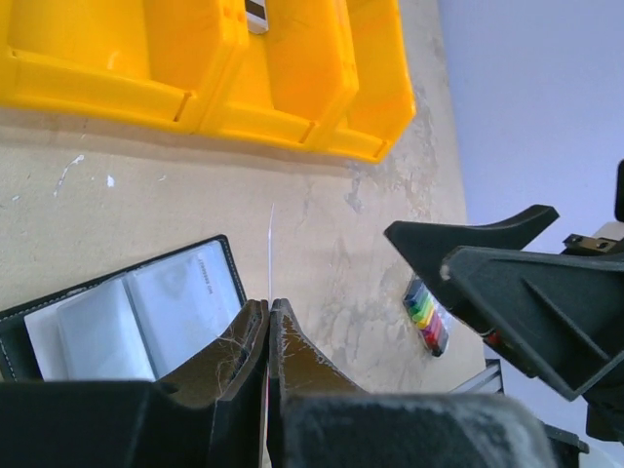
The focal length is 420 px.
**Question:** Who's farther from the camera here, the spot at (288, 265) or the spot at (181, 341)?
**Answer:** The spot at (288, 265).

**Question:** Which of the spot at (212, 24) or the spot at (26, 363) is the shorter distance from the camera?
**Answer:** The spot at (26, 363).

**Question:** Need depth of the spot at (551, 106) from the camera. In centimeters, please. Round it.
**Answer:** 68 cm.

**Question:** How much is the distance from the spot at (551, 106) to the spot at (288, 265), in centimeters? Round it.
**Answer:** 56 cm.

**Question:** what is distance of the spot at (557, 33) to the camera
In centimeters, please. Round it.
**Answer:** 68 cm.

